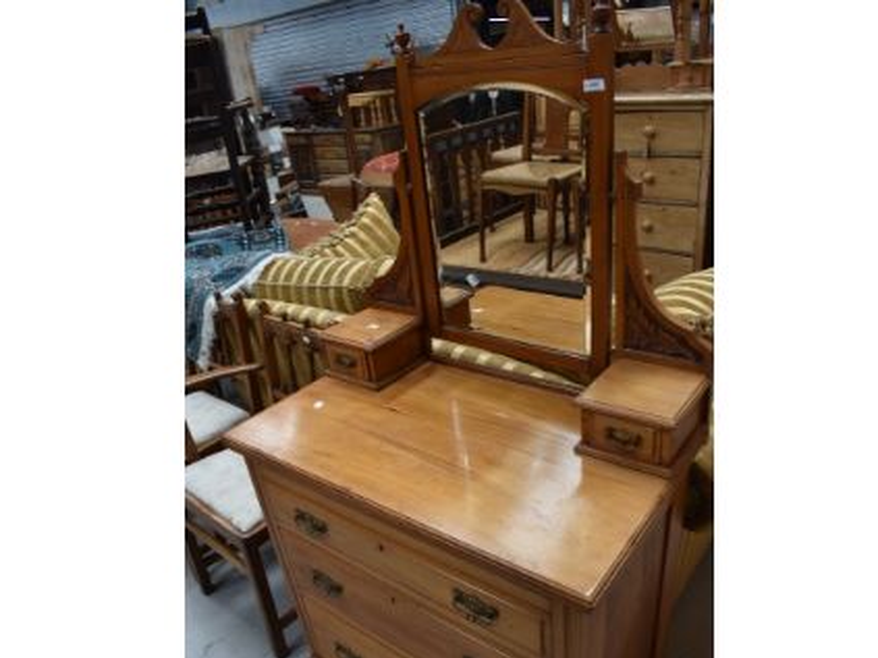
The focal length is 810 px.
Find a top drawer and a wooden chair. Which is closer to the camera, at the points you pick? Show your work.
Top drawer: pixel (412, 567), depth: about 167.2 cm
Wooden chair: pixel (227, 513), depth: about 228.0 cm
Depths: 167.2 < 228.0
Answer: top drawer
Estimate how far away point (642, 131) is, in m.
3.213
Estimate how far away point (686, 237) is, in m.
3.308
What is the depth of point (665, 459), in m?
1.540
